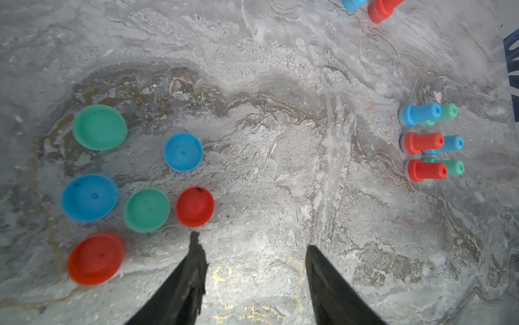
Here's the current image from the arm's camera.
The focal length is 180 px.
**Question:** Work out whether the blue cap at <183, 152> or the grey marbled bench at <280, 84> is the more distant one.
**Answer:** The grey marbled bench is the farther one.

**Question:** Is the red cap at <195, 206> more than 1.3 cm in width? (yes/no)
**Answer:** yes

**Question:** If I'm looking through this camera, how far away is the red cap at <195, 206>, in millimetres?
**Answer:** Its depth is about 132 mm.

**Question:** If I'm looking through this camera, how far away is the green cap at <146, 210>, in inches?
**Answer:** The green cap at <146, 210> sits about 4.7 in away.

